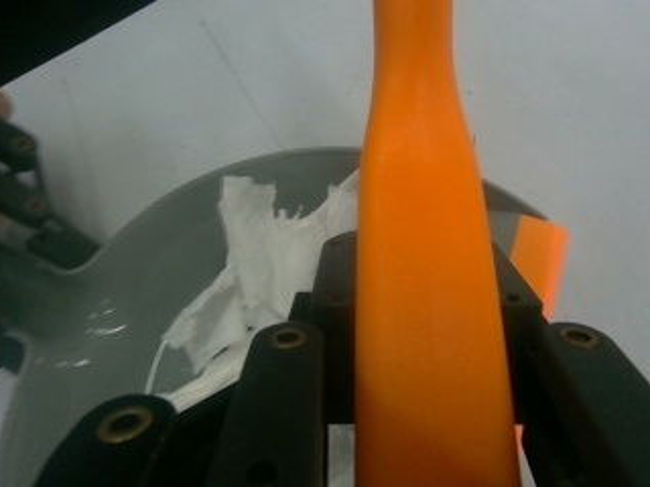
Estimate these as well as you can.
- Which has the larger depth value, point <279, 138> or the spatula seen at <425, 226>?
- Point <279, 138>.
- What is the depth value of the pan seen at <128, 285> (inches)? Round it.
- 8in.
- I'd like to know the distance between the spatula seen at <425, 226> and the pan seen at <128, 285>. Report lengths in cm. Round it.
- 16cm.
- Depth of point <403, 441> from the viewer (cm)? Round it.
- 6cm.
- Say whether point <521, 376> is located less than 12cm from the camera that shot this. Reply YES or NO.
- YES.
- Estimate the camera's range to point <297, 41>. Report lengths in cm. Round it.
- 24cm.
